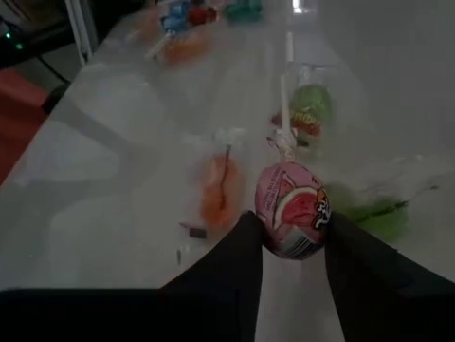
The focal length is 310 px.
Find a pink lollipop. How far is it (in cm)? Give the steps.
Pixel: (290, 218)
Opposite edges: (277, 163), (308, 256)
Size in the image = √((308 − 277)² + (256 − 163)²) = 98 px
Physical size ≈ 3.2 cm
Distance from the camera = focal length × physical size / size in the image = 310 × 3.2 / 98 = 10.1 cm
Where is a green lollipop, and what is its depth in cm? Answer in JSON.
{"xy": [311, 108], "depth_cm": 17.4}
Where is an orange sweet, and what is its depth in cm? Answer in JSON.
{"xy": [218, 182], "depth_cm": 16.3}
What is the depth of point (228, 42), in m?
0.287
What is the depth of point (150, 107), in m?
0.257
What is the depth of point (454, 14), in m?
0.205
